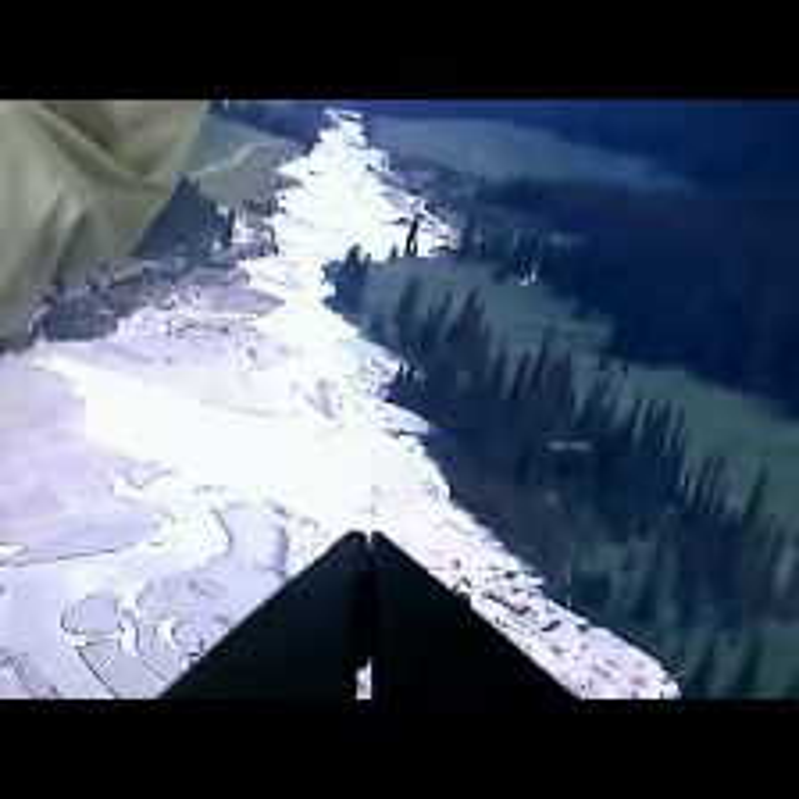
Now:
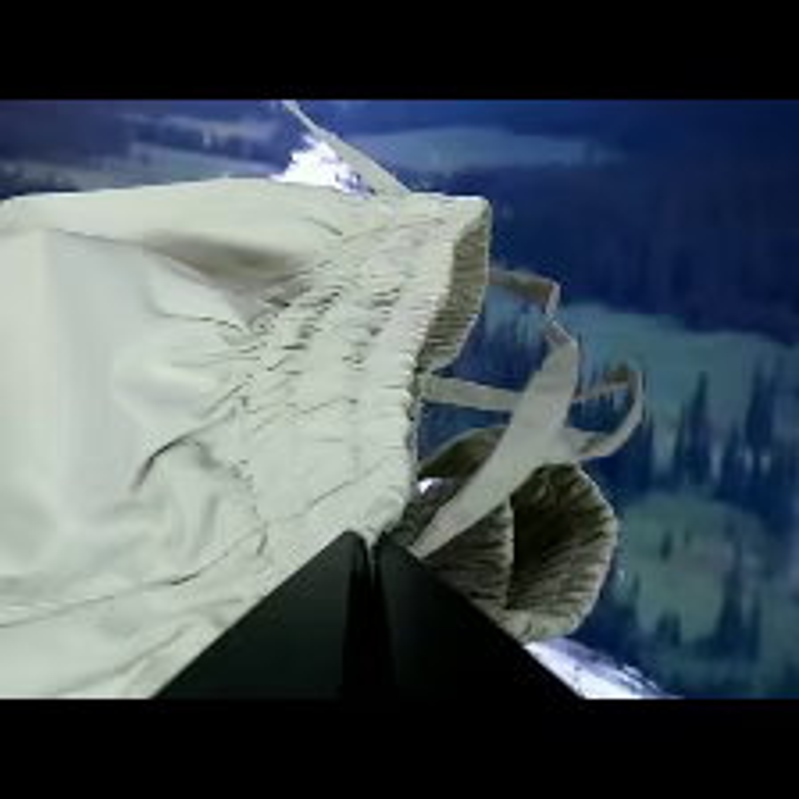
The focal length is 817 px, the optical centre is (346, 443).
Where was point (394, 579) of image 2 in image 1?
on the gripper
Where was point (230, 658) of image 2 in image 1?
on the gripper
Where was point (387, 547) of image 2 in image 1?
on the gripper
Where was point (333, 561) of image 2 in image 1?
on the gripper
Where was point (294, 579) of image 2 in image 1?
on the gripper
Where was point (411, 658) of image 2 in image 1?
on the gripper
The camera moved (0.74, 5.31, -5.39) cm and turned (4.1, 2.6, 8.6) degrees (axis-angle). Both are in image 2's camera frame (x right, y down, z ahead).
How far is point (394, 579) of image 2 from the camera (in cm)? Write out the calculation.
Match in image 1: it moves with the camera, so can't triangulate
Depth ~ 13.8 cm
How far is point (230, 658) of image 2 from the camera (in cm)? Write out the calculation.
Match in image 1: it moves with the camera, so can't triangulate
Depth ~ 10.7 cm
